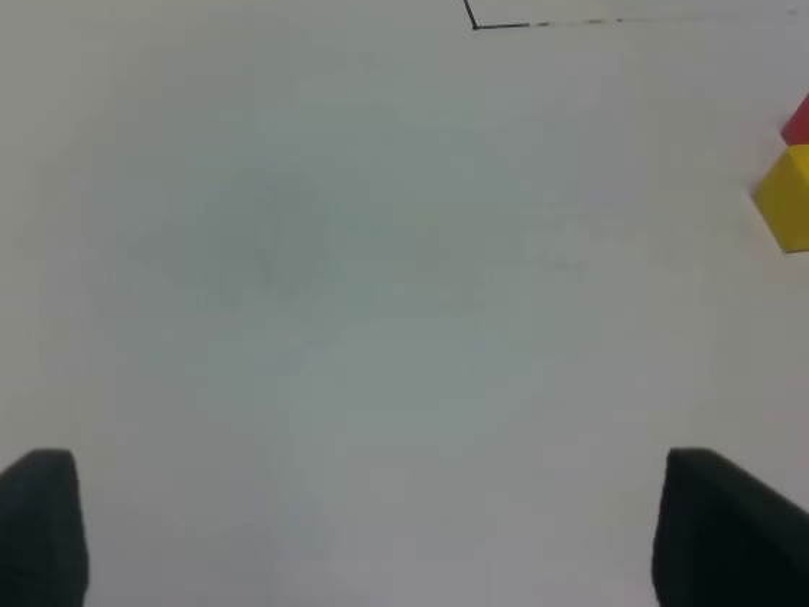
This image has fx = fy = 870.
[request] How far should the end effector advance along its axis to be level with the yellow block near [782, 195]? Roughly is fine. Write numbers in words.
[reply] Twelve inches
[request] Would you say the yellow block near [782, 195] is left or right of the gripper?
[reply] Right
